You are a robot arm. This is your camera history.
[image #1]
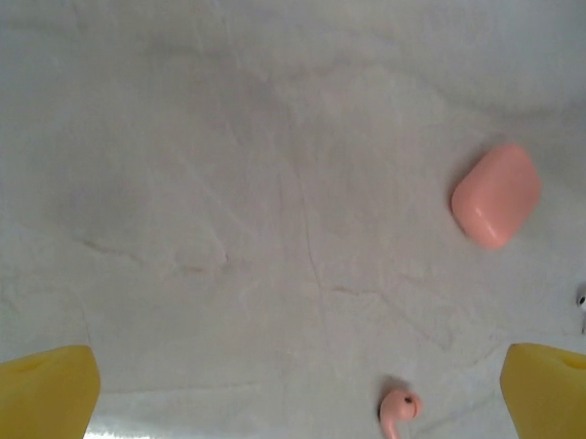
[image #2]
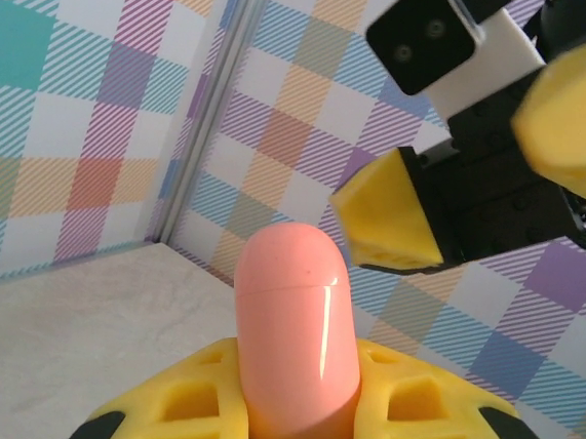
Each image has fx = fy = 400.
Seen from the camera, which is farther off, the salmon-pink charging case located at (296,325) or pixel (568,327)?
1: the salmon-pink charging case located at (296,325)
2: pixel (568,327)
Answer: 2
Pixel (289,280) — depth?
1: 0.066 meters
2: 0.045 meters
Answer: 1
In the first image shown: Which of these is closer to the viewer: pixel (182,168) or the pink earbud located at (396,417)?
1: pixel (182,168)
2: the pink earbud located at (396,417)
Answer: 1
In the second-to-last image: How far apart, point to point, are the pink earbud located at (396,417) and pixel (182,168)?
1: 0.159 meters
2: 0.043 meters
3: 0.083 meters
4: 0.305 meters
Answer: 1
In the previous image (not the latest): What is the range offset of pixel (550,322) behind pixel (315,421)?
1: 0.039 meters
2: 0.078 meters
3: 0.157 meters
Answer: 2
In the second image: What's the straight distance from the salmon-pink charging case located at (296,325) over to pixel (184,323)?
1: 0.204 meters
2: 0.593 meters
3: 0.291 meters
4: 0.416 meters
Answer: 2
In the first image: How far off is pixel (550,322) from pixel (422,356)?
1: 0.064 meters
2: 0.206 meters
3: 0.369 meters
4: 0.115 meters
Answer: 4
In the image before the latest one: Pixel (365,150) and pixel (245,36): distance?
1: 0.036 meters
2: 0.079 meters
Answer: 2
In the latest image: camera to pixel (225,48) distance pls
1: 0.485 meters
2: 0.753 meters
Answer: 2
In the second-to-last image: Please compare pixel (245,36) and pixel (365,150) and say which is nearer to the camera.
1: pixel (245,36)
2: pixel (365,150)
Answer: 1
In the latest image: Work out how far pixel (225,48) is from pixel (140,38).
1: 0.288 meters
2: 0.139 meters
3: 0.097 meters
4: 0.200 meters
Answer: 4
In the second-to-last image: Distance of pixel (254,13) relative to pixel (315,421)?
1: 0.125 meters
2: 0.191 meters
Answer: 2
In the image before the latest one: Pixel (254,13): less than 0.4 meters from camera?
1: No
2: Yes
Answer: 2
